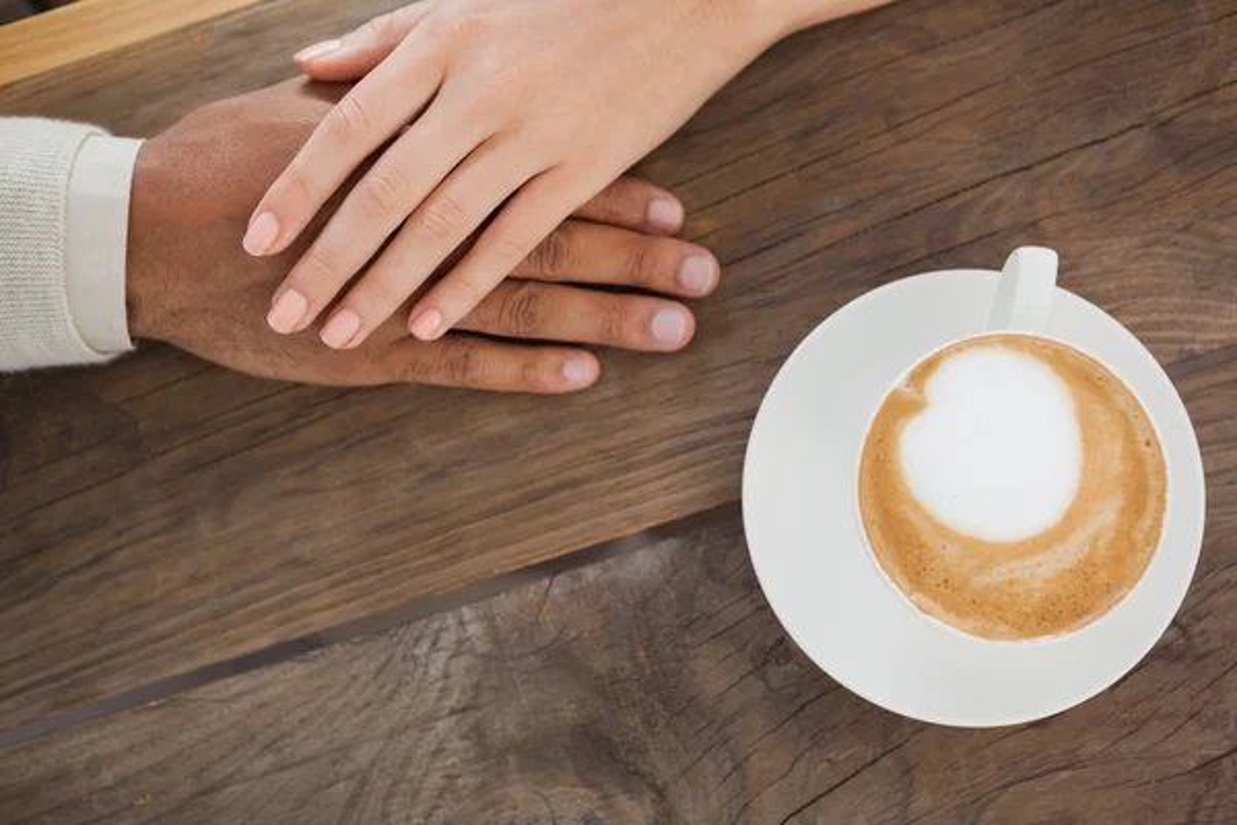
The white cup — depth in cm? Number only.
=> 54.7
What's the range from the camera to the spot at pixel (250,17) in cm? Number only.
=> 64.1
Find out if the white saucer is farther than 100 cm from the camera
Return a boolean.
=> False
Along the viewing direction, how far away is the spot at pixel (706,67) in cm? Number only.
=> 60.7
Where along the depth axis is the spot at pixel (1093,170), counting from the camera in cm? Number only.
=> 61.3
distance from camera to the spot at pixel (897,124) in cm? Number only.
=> 61.9
